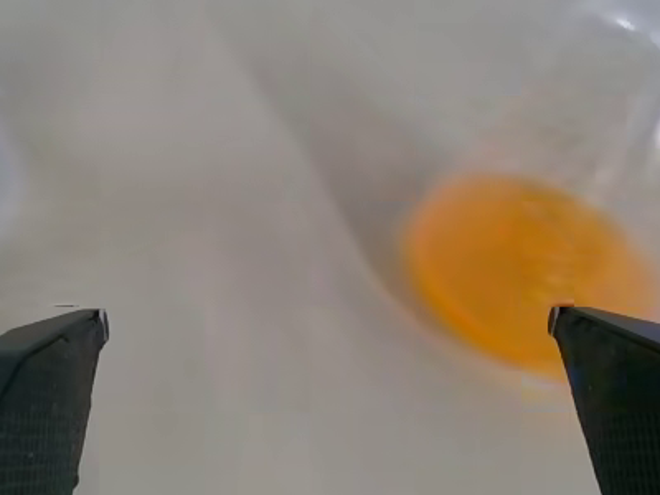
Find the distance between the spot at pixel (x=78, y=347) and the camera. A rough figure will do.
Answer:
That's 9 centimeters.
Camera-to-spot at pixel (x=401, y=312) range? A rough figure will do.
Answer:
23 centimeters or so.
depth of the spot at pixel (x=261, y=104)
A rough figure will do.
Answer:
Roughly 30 centimeters.
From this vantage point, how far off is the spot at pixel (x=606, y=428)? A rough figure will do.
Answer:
I'd say 9 centimeters.
